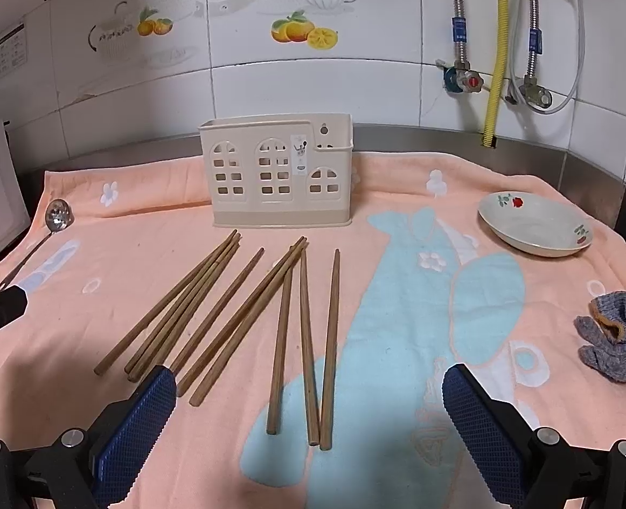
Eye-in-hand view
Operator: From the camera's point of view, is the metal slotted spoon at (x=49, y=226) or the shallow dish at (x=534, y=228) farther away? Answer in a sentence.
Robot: The metal slotted spoon is more distant.
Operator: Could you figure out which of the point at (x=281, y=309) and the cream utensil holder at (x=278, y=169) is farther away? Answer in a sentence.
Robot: I'd go with the cream utensil holder at (x=278, y=169).
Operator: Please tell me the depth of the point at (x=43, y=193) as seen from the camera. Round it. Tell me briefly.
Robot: Somewhere near 49 cm.
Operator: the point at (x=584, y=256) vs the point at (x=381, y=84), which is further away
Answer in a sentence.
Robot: The point at (x=381, y=84), it's more distant.
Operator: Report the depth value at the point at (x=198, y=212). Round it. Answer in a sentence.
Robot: It's roughly 50 cm from the lens.
